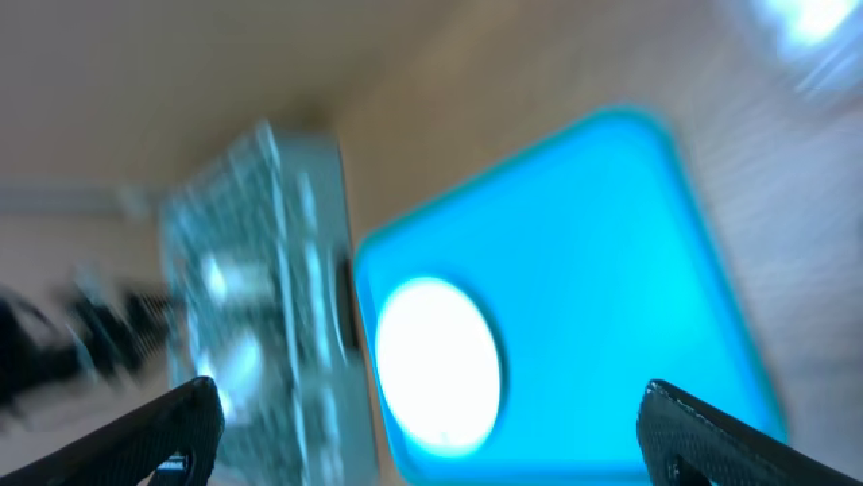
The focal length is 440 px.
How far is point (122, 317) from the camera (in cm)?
50.5
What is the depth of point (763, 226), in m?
0.31
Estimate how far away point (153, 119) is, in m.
0.64
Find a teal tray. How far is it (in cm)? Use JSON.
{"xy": [580, 270], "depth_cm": 39.7}
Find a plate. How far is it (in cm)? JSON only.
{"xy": [434, 362], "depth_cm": 51.2}
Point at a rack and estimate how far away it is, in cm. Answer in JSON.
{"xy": [256, 311], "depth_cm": 64.3}
